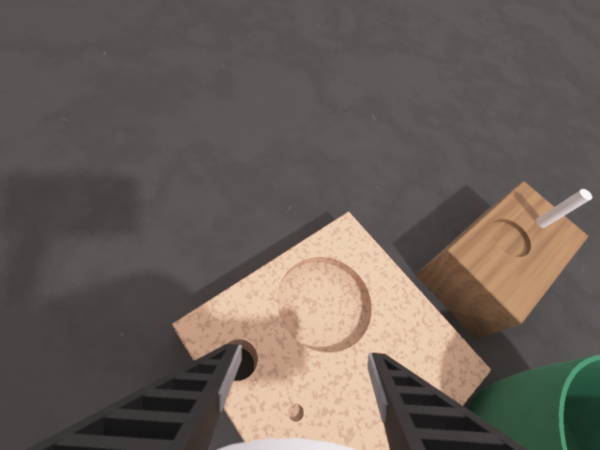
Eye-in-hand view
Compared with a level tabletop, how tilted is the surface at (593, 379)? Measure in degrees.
88
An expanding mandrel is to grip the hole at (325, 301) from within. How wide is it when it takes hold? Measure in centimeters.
5
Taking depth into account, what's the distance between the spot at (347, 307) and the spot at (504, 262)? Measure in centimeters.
9
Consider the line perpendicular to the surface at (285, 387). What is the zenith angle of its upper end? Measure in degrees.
0
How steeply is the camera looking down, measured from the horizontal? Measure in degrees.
58
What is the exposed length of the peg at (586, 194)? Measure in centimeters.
3
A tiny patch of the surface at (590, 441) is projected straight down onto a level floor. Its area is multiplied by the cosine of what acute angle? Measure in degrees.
81
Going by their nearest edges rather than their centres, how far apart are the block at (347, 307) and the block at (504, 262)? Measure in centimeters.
2
